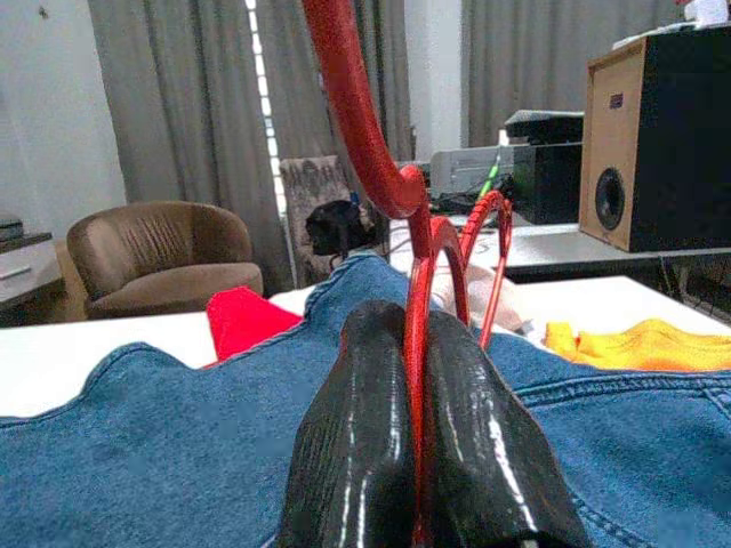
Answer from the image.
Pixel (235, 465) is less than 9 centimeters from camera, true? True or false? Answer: False
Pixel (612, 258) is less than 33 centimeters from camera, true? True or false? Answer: False
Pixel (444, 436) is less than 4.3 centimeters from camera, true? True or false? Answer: False
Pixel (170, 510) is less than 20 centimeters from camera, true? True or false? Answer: True
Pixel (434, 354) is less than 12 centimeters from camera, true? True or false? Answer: True
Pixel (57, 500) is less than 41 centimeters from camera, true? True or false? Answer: True
